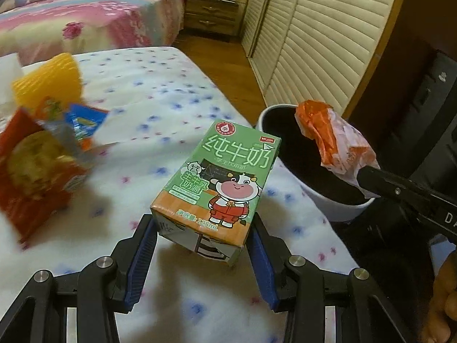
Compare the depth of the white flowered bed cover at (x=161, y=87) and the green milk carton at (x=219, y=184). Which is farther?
The white flowered bed cover.
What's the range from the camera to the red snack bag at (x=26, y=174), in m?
0.109 meters.
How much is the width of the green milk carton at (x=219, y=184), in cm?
4.5 centimeters.
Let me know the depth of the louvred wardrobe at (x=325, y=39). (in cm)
67.3 centimeters.
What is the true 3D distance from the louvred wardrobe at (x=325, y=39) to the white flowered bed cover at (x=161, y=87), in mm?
762 millimeters.
